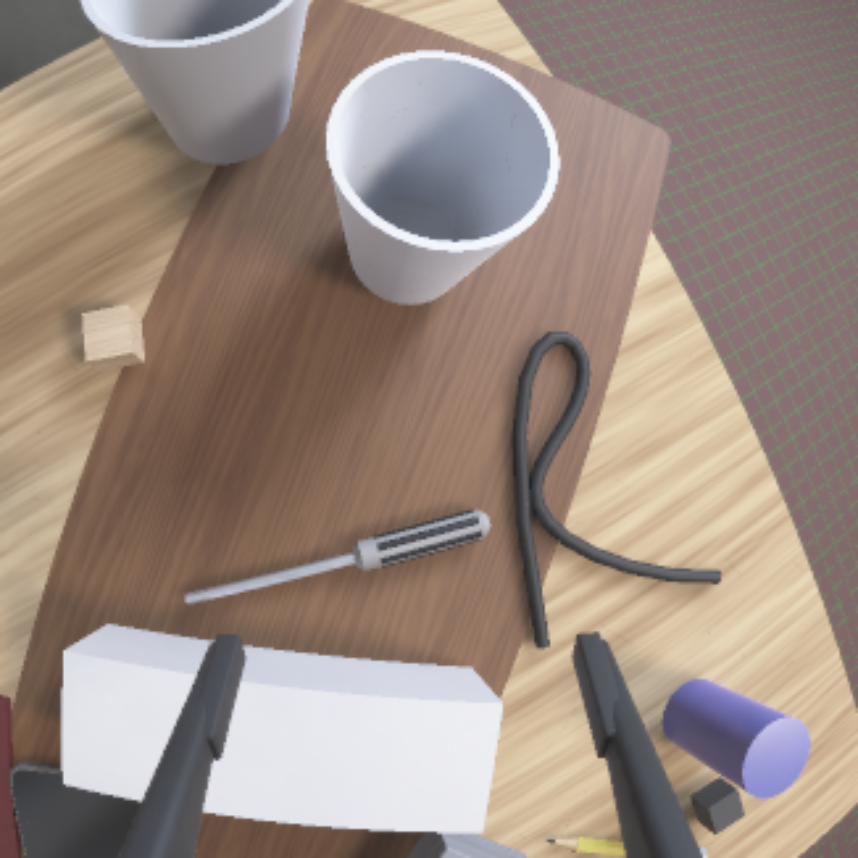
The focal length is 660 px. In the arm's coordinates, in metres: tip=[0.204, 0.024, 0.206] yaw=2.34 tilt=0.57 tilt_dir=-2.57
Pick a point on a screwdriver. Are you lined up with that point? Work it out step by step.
Screwdriver: at (372, 551)
Spot straight below the gripper: (368, 575)
Gap right in the picture ≈ 0.001 m
Gap up in the picture ≈ 0.011 m
Picture right, in the arm's axes = (cos(yaw), sin(yaw)) = (cos(2.34), sin(2.34)) = (-0.696, 0.718)
Picture up, in the arm's axes = (-sin(yaw), cos(yaw)) = (-0.718, -0.696)
Move = gap right × picture right + gap up × picture up = 0.001 × (-0.696, 0.718) + 0.011 × (-0.718, -0.696) = (-0.009, -0.007) m
Goal = tip + move = (0.204, 0.024) + (-0.009, -0.007) = (0.195, 0.017) m
Distance to move = √((-0.009)² + (-0.007)²) = 0.011 m
Lined up (within 0.02 m)? 0.011 < 0.02, so yes
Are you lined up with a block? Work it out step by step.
Block: at (290, 732)
Spot straight below the gripper: (368, 575)
Gap right in the picture ≈ -0.031 m
Gap up in the picture ≈ -0.049 m
Picture right, in the arm's axes = (cos(yaw), sin(yaw)) = (cos(2.34), sin(2.34)) = (-0.696, 0.718)
Picture up, in the arm's axes = (-sin(yaw), cos(yaw)) = (-0.718, -0.696)
Move = gap right × picture right + gap up × picture up = -0.031 × (-0.696, 0.718) + (-0.049) × (-0.718, -0.696) = (0.057, 0.012) m
Goal = tip + move = (0.204, 0.024) + (0.057, 0.012) = (0.261, 0.036) m
Distance to move = √(0.057² + 0.012²) = 0.058 m
Lined up (within 0.02 m)? 0.058 ≥ 0.02, so no
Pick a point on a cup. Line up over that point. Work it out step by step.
Cup: at (435, 169)
Spot straight below the gripper: (368, 575)
Gap right in the picture ≈ 0.026 m
Gap up in the picture ≈ 0.166 m
Picture right, in the arm's axes = (cos(yaw), sin(yaw)) = (cos(2.34), sin(2.34)) = (-0.696, 0.718)
Picture up, in the arm's axes = (-sin(yaw), cos(yaw)) = (-0.718, -0.696)
Move = gap right × picture right + gap up × picture up = 0.026 × (-0.696, 0.718) + 0.166 × (-0.718, -0.696) = (-0.137, -0.097) m
Goal = tip + move = (0.204, 0.024) + (-0.137, -0.097) = (0.067, -0.073) m
Distance to move = √((-0.137)² + (-0.097)²) = 0.168 m
Lined up before moving (within 0.02 m)? 0.168 ≥ 0.02, so no
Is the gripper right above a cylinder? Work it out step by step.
Cylinder: at (738, 738)
Spot straight below the gripper: (368, 575)
Gap right in the picture ≈ 0.143 m
Gap up in the picture ≈ -0.068 m
Picture right, in the arm's axes = (cos(yaw), sin(yaw)) = (cos(2.34), sin(2.34)) = (-0.696, 0.718)
Picture up, in the arm's axes = (-sin(yaw), cos(yaw)) = (-0.718, -0.696)
Move = gap right × picture right + gap up × picture up = 0.143 × (-0.696, 0.718) + (-0.068) × (-0.718, -0.696) = (-0.051, 0.150) m
Goal = tip + move = (0.204, 0.024) + (-0.051, 0.150) = (0.153, 0.174) m
Distance to move = √((-0.051)² + 0.150²) = 0.158 m
Lined up (within 0.02 m)? 0.158 ≥ 0.02, so no
